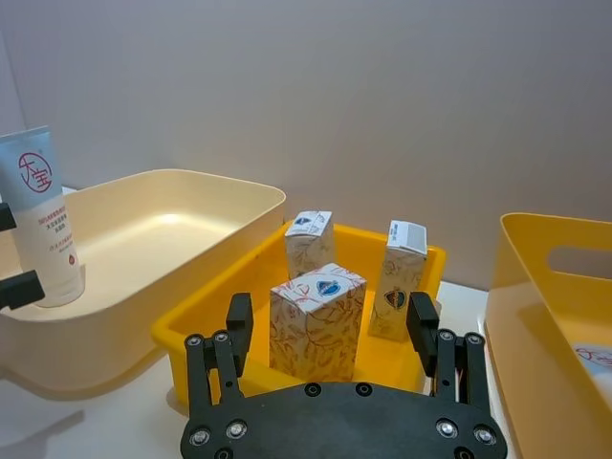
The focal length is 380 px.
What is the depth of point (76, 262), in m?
0.401
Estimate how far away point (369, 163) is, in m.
0.461
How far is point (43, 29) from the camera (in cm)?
62.0
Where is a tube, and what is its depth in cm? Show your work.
Location: (31, 179)
Edges: (18, 133), (59, 305)
Apparent size = sqrt((59 - 18)**2 + (305 - 133)**2) = 177 px
Physical size ~ 17.5 cm
Distance from the camera = focal length * physical size / apparent size = 380 * 17.5 / 177 = 37.6 cm
